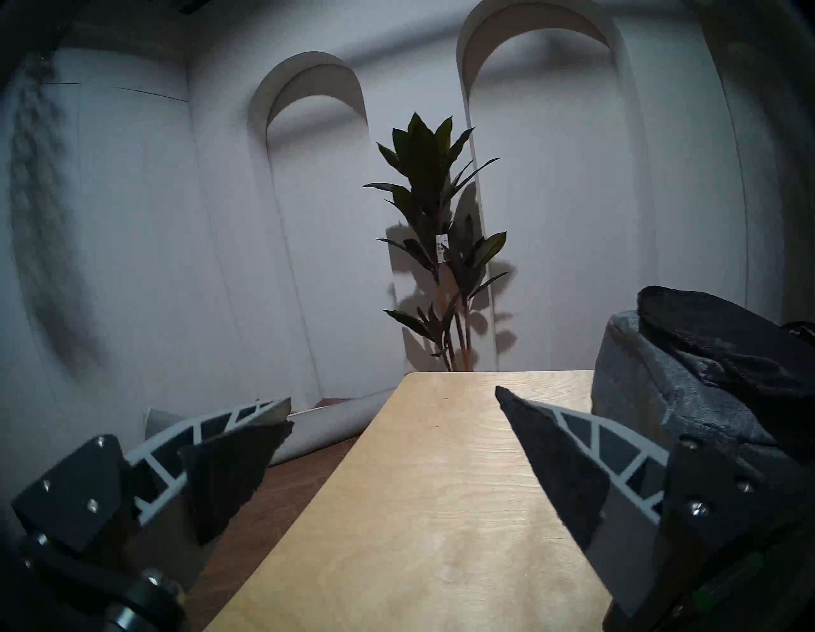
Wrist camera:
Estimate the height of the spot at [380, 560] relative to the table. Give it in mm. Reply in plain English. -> Its height is 0 mm.
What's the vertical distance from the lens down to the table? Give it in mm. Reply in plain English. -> It's 295 mm up.
